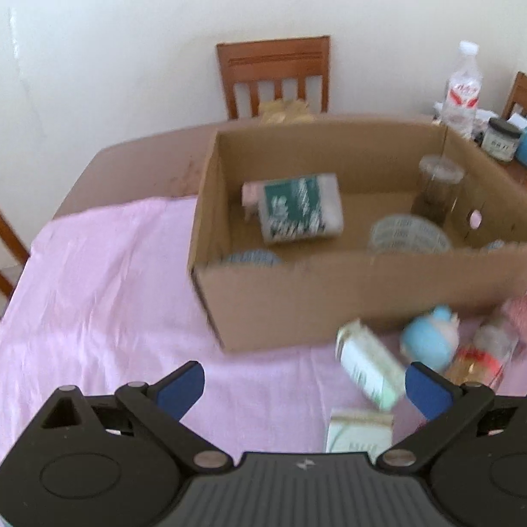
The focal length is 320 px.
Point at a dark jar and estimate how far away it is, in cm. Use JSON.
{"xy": [437, 185], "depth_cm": 28.3}
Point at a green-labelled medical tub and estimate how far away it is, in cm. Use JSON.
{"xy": [297, 206], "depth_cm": 30.7}
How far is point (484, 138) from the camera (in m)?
0.507
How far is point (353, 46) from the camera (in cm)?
89.0
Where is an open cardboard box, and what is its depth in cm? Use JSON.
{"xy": [350, 296], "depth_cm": 20.6}
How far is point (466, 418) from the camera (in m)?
0.072
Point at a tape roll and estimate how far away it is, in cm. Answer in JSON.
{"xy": [407, 233], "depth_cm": 31.2}
